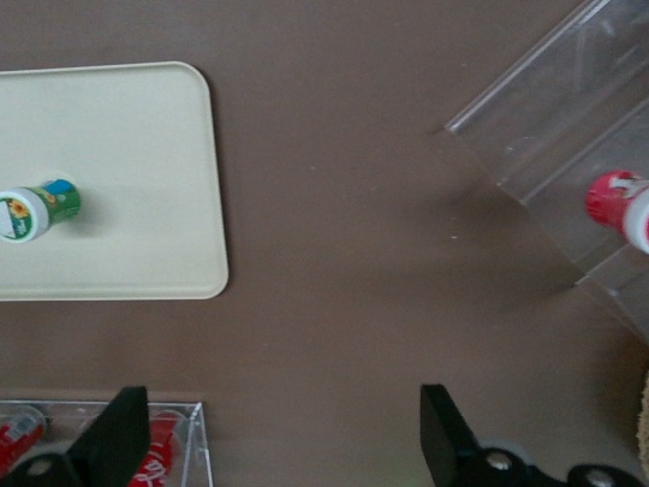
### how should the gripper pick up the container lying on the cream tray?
grip gently across its sides, since it may roll

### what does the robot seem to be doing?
it looks like it's sorting or moving small containers between the tray and the clear bins.

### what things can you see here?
a cream tray, small green and red containers, clear plastic bins, black gripper fingers

### is the camera less than 80 cm away from the tray near (131, 120)
Yes.

### So how far away from us is the point at (289, 190) in this picture? I need it in centimeters. Digits only.
51.5

### Which is further into the scene, the point at (182, 51) or the point at (192, 260)?
point at (192, 260)

